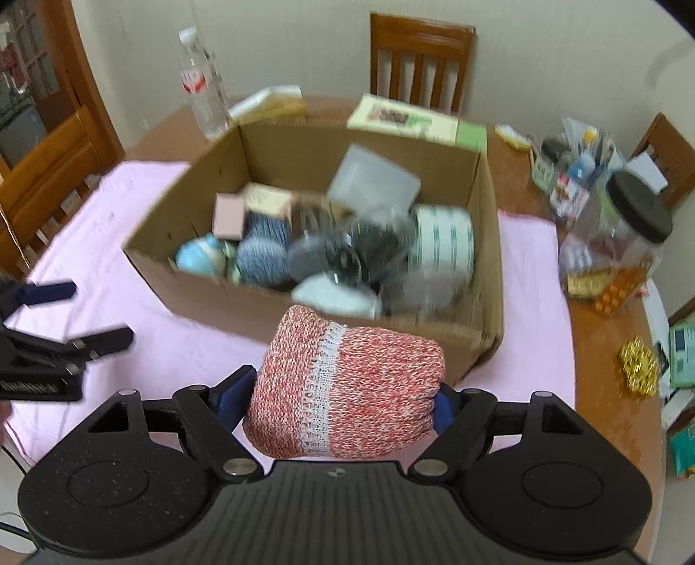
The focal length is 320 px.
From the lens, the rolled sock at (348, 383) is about 111mm away.
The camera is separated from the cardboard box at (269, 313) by 221mm.
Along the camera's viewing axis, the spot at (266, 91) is 447mm out.
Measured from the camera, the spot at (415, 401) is 108mm away.
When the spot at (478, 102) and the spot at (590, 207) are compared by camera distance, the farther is the spot at (478, 102).
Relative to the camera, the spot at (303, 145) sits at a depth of 347mm.
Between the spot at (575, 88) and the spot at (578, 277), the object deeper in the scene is the spot at (575, 88).
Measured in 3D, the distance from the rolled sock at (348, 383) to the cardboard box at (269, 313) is 122mm.
